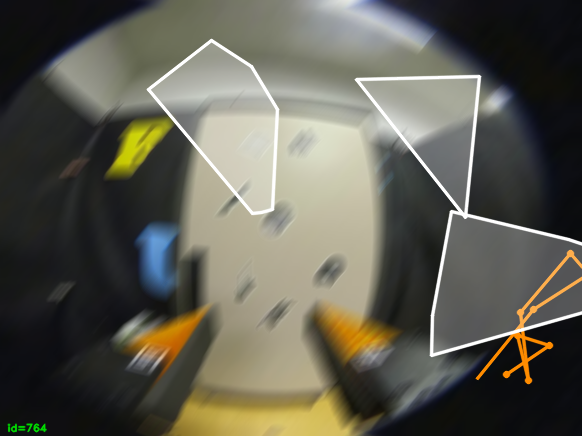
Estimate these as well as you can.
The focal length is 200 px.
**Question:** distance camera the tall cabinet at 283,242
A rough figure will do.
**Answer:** 317 mm.

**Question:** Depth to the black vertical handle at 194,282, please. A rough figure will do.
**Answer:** 291 mm.

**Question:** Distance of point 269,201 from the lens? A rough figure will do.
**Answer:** 324 mm.

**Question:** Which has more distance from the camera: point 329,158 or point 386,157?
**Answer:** Point 386,157.

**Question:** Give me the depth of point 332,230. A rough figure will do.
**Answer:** 326 mm.

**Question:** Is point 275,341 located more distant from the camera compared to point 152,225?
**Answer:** No.

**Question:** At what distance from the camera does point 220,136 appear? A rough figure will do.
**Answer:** 333 mm.

